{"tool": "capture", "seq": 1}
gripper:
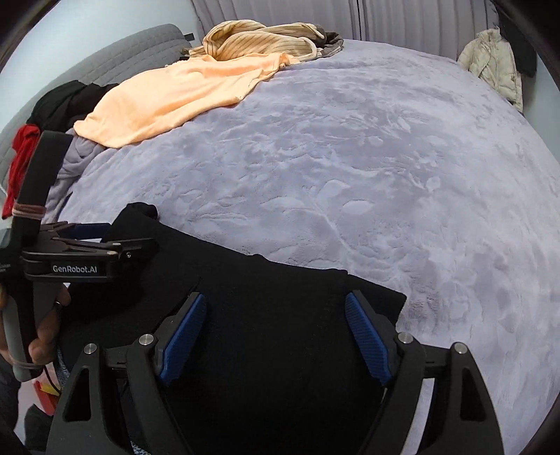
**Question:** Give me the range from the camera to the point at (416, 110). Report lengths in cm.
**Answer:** roughly 24.2 cm

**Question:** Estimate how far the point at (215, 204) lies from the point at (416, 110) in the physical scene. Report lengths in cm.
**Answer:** roughly 33.5 cm

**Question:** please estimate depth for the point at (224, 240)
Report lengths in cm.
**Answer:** roughly 17.9 cm

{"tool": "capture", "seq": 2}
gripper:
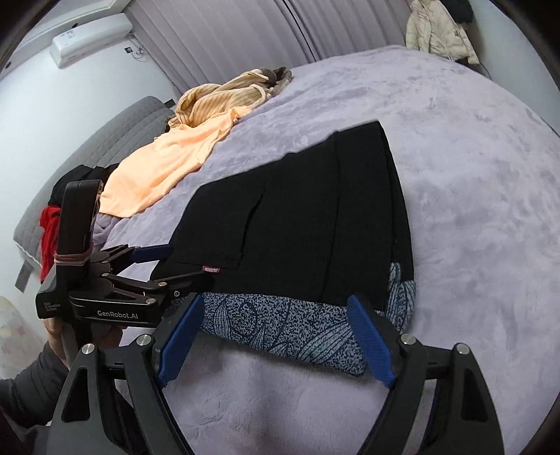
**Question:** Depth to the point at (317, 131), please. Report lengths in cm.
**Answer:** roughly 34.7 cm

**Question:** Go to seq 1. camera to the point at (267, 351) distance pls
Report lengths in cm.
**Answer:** roughly 11.0 cm

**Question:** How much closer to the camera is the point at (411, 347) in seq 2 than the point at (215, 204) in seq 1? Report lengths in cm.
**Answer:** 14.6 cm

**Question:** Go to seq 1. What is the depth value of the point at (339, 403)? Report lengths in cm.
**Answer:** roughly 8.4 cm

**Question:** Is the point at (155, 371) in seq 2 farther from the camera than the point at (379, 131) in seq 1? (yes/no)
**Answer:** no

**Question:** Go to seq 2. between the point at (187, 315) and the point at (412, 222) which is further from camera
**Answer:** the point at (412, 222)

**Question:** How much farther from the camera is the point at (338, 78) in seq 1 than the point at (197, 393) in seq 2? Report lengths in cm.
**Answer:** 18.6 cm

